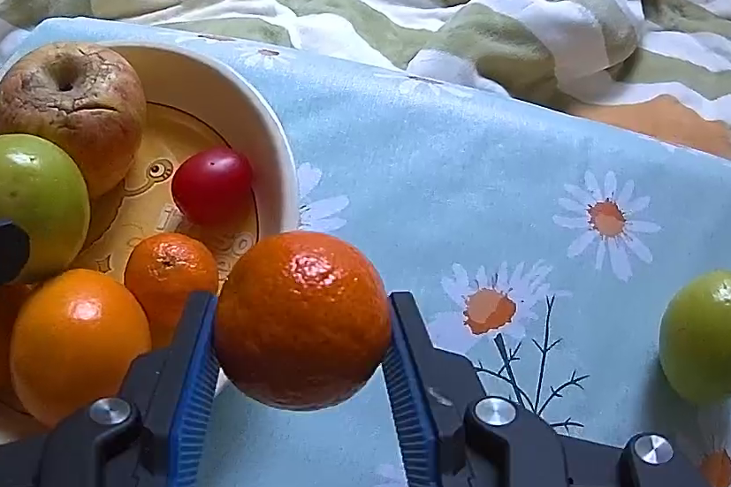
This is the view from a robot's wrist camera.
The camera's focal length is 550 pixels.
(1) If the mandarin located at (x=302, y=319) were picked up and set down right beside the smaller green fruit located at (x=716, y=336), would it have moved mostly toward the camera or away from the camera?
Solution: Away from the camera
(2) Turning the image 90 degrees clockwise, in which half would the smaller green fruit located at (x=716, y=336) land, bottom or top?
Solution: Bottom
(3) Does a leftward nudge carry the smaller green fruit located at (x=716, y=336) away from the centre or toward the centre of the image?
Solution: Toward the centre
